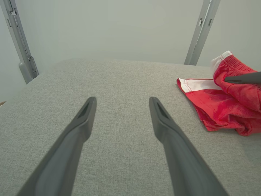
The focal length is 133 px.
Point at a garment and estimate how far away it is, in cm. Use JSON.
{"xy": [214, 109], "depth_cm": 23.9}
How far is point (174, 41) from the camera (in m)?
0.72
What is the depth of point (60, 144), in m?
0.07
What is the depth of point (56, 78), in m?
0.38
